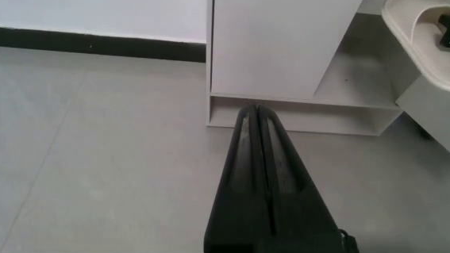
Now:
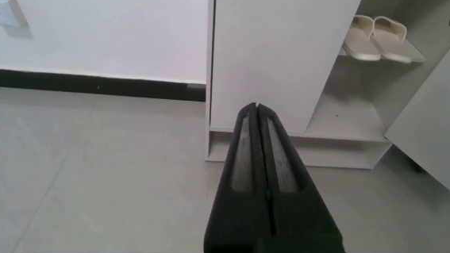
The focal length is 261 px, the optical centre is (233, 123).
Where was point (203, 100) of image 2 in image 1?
[203, 61]
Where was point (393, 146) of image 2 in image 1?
[403, 113]
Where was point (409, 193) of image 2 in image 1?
[414, 161]
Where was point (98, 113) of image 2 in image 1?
[92, 74]
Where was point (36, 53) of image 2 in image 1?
[18, 7]
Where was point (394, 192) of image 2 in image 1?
[399, 160]
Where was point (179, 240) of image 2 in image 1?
[181, 206]
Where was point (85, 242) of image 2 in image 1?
[87, 207]
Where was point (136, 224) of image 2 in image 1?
[137, 190]
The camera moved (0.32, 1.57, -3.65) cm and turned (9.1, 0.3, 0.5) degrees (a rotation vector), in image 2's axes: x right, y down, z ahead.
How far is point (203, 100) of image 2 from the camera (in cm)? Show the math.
Same point in image 1: (203, 61)
Lens distortion: small
Without the rotation = (203, 61) rotated by (-9.1, -0.3, -0.5) degrees = (202, 104)
Shift in y = 104 - 100 = 4 px, too small to triangulate
Estimated depth ≈ 91.3 cm
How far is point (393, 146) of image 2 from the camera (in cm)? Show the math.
Same point in image 1: (403, 113)
Lens distortion: small
Without the rotation = (403, 113) rotated by (-9.1, -0.3, -0.5) degrees = (402, 153)
Shift in x = 402 - 393 = 9 px, too small to triangulate
Estimated depth ≈ 87.0 cm
